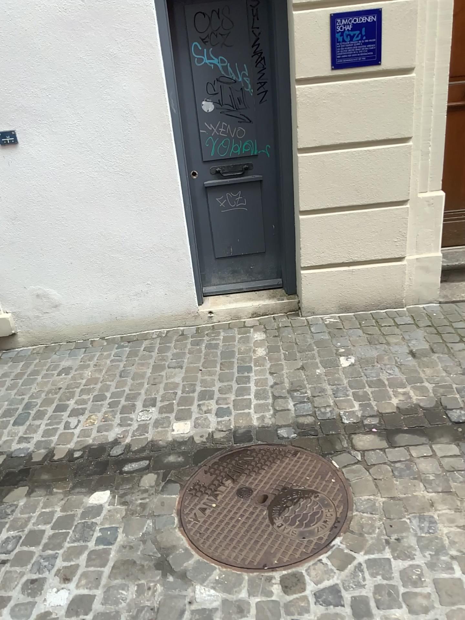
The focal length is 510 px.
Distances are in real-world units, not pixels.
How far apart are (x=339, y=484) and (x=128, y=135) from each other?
2255 millimetres

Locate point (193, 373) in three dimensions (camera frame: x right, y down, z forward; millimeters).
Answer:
(-225, 417, 3049)

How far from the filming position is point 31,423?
2811mm

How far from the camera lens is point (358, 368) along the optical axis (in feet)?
9.51

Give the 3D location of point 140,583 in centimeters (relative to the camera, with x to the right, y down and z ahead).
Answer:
(-32, 98, 179)

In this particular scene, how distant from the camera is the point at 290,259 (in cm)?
364

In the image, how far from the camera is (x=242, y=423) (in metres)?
2.60

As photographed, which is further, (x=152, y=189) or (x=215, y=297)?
(x=215, y=297)

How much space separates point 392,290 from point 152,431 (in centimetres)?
185

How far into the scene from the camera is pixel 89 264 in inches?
133

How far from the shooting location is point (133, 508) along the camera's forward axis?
214 centimetres

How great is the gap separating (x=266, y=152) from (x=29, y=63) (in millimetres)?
1495

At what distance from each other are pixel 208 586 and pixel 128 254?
7.05 feet

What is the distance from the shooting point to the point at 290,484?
2.17m

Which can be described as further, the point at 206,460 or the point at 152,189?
the point at 152,189

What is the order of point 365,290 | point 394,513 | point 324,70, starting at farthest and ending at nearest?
point 365,290 > point 324,70 > point 394,513

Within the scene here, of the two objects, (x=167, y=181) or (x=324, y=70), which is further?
(x=167, y=181)

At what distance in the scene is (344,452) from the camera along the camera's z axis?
231 centimetres

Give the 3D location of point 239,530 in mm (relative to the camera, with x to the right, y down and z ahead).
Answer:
(32, 876, 1968)

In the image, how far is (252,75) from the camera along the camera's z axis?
10.3 ft

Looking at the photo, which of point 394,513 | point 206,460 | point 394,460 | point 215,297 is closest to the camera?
point 394,513

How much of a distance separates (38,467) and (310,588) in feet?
4.72

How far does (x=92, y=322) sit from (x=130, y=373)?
637mm
